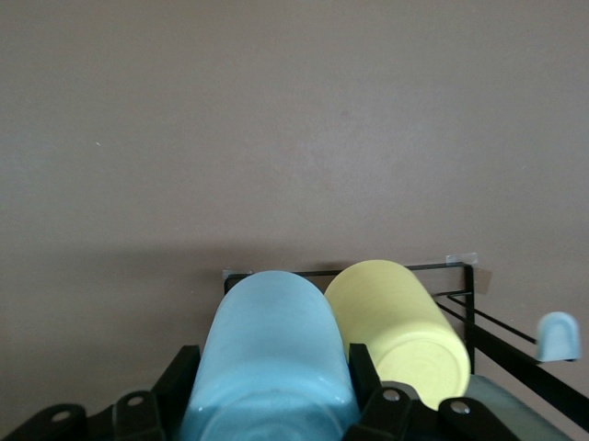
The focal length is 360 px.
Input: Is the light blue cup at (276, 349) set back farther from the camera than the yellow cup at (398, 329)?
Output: No.
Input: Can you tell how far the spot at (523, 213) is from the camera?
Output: 34.4 centimeters.
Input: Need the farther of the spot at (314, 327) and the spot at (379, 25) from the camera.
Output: The spot at (379, 25).
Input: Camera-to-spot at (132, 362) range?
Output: 32.9 centimeters.
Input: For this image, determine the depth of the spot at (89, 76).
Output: 30.9 centimeters.
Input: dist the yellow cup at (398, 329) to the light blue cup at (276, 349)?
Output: 8.0 centimeters.
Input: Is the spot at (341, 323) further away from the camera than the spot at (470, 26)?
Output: No.
